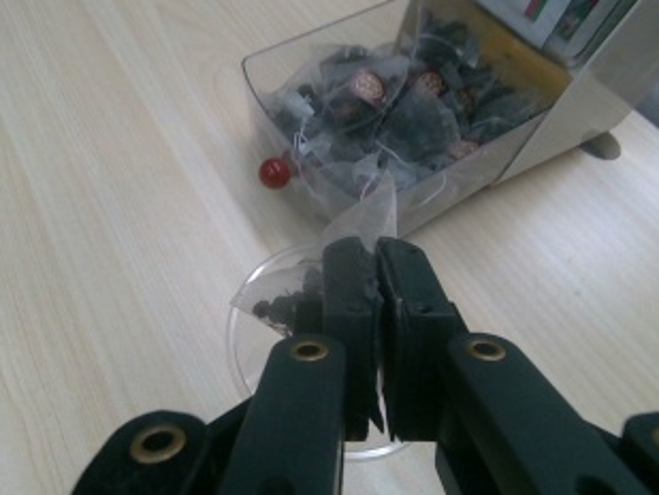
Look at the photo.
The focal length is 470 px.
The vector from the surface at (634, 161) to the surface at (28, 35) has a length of 18.9 in.
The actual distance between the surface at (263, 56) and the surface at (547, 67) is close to 6.1 in.
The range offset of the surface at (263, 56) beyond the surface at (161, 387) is 1.9 in.
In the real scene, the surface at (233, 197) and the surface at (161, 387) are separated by 4.6 in, point to point.
